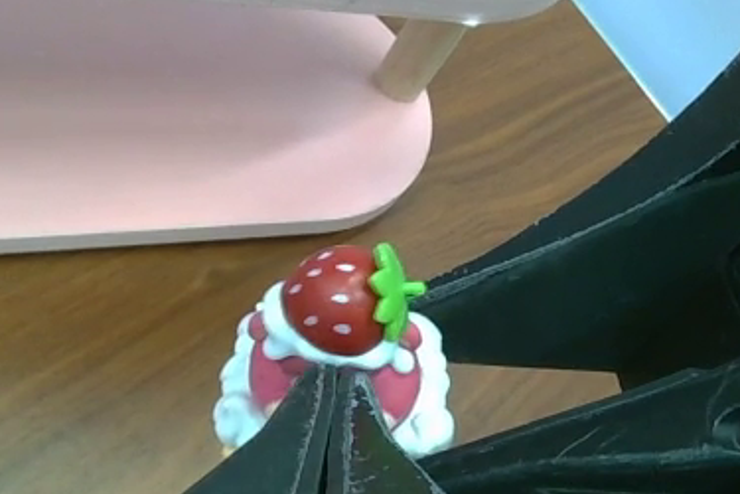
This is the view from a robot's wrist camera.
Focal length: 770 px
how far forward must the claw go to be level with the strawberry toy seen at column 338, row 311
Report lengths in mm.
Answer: 5
